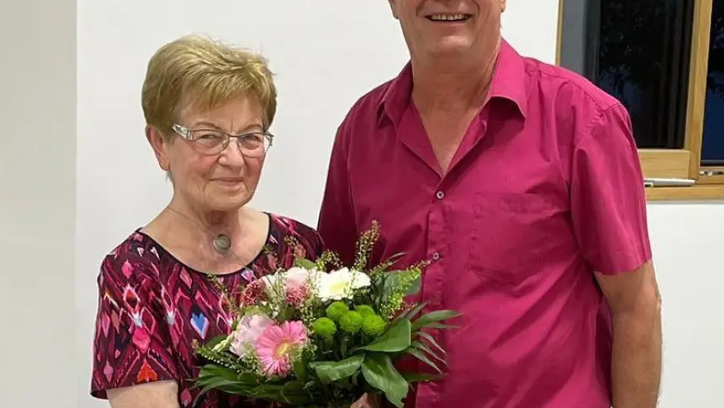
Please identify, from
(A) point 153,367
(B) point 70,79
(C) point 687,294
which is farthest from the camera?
(C) point 687,294

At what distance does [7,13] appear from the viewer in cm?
236

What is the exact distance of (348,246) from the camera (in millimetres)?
2038

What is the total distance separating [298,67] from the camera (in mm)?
2497

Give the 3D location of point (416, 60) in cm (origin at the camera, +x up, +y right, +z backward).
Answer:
(24, 9, -185)

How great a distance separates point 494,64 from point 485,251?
322mm

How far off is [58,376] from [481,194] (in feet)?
3.56

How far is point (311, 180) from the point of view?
2534 millimetres

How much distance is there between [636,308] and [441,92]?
1.62ft

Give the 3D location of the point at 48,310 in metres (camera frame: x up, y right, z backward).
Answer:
(-0.23, -0.67, -2.34)

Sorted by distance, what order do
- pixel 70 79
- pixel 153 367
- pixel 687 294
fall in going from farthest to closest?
pixel 687 294 > pixel 70 79 > pixel 153 367

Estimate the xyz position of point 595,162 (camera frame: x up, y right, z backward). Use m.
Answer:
(0.07, 0.38, -1.77)

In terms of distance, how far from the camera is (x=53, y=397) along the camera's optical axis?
2.36 metres

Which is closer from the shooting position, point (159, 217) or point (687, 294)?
point (159, 217)

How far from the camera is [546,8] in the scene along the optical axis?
2.78 meters

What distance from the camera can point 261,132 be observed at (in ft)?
5.71

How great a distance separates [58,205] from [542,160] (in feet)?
3.51

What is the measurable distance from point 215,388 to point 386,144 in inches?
21.8

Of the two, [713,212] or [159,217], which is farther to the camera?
[713,212]

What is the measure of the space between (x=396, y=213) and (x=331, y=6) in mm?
802

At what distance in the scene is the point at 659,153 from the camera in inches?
129

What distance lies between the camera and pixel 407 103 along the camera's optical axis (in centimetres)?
192
